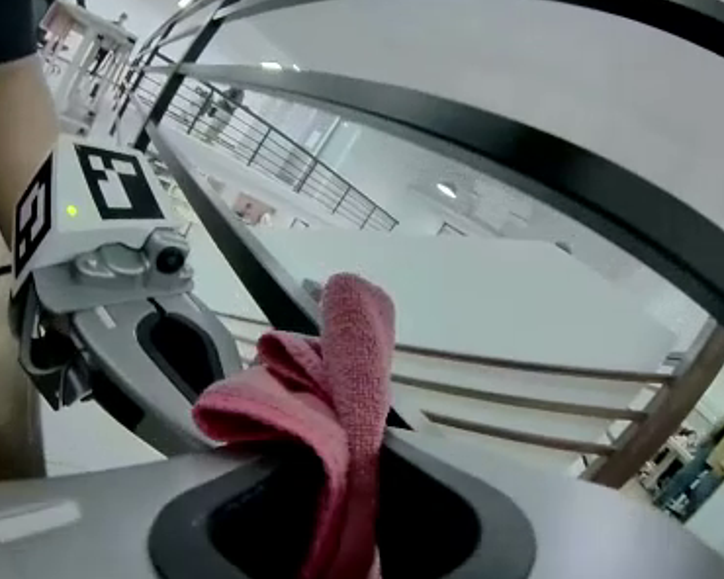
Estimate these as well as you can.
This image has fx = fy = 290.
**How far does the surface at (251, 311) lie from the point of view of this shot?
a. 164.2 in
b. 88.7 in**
b

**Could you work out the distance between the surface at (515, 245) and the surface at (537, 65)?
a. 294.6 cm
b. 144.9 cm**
a

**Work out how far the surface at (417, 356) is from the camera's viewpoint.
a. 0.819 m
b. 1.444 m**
b

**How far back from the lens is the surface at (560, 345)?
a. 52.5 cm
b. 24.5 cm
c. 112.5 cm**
c

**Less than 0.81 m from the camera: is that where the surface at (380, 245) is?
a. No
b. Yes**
a

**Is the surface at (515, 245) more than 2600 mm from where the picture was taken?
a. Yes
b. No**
b

